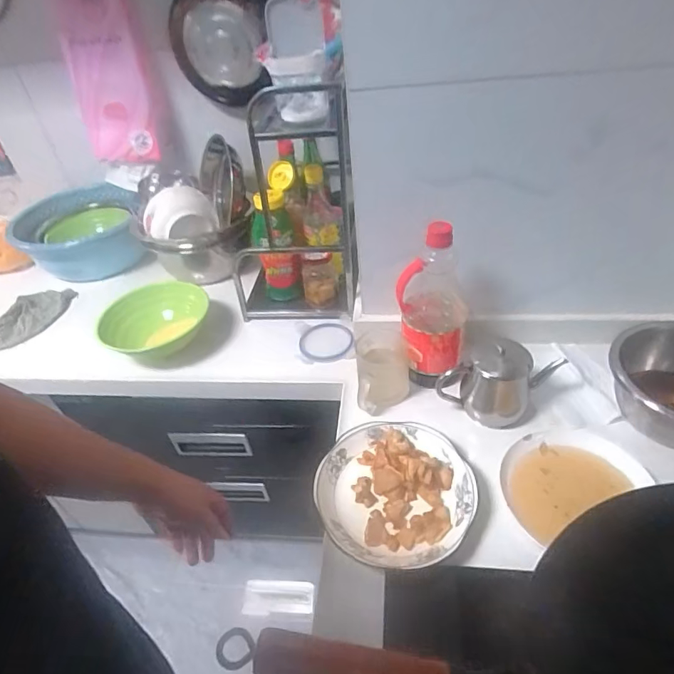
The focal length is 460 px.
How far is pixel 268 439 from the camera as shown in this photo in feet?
3.154

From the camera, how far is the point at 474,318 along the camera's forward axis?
769 mm

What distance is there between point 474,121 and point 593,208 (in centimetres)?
24.7

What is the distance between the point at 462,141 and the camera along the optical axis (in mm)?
600

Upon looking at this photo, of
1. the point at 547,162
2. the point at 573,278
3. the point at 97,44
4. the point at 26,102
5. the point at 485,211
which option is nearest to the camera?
the point at 547,162

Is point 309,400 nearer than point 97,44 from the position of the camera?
Yes

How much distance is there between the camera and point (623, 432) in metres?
0.650

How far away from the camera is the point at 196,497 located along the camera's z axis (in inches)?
21.33

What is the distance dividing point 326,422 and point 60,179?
3.154 feet

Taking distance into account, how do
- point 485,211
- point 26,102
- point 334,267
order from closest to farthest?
point 485,211
point 334,267
point 26,102

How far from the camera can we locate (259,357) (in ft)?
2.715

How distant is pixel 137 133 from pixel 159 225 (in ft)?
0.833

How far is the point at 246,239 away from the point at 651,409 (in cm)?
75.0

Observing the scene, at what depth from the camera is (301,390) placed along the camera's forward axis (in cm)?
78.5

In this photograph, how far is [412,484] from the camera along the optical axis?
57.9cm

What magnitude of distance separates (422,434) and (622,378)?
0.933 ft

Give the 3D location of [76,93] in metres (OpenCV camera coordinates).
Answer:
(-0.577, -0.539, 1.010)

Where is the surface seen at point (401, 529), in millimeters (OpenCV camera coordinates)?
(78, 233, 552)

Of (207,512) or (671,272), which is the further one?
(671,272)

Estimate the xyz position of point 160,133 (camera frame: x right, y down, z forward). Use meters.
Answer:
(-0.412, -0.476, 1.066)

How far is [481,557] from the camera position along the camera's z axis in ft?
1.728

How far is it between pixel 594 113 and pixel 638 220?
202 mm

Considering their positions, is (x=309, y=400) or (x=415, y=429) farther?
(x=309, y=400)
